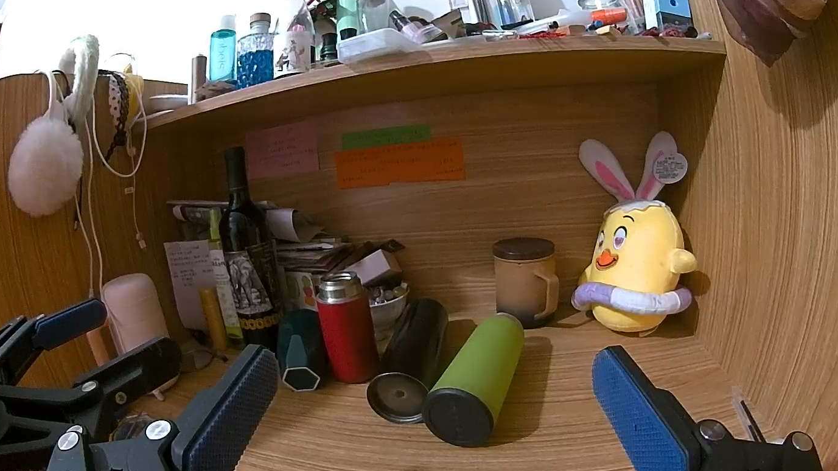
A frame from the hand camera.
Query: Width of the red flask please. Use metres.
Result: ~0.059 meters.
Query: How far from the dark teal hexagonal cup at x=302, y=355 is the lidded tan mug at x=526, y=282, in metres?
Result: ~0.304 meters.
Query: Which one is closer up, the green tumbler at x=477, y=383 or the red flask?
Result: The green tumbler.
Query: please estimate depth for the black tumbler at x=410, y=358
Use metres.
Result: ~0.376 meters.
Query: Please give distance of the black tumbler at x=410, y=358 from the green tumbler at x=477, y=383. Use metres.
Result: ~0.088 meters.
